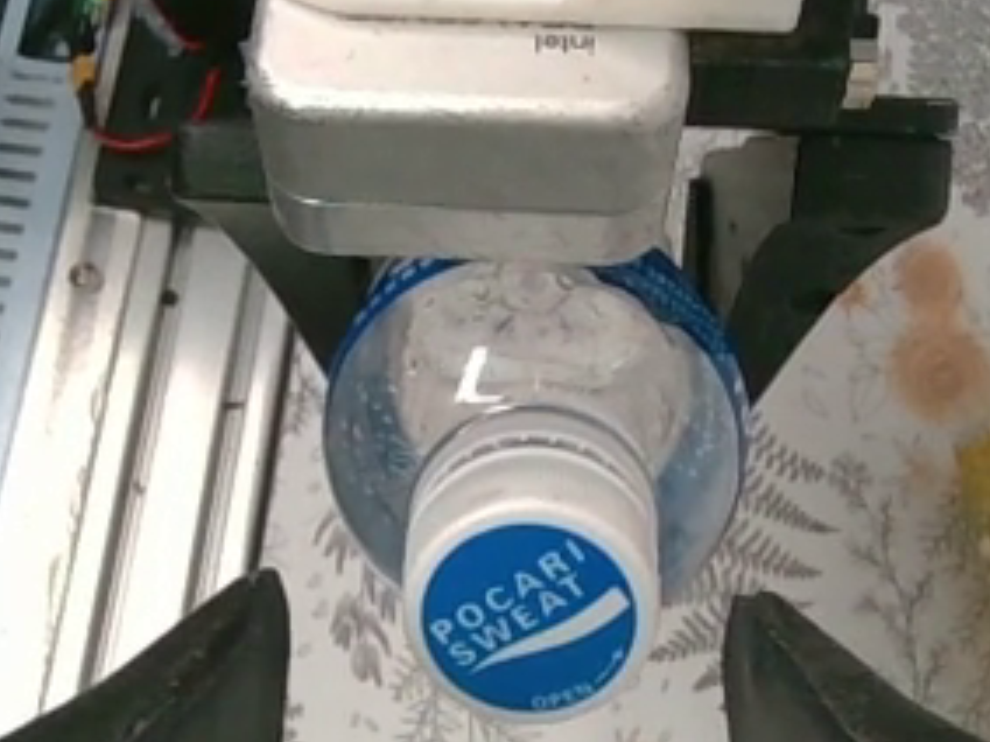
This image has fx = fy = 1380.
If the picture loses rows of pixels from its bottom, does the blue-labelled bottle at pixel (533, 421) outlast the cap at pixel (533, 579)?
yes
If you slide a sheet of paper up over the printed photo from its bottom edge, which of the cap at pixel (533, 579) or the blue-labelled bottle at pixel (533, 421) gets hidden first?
the cap
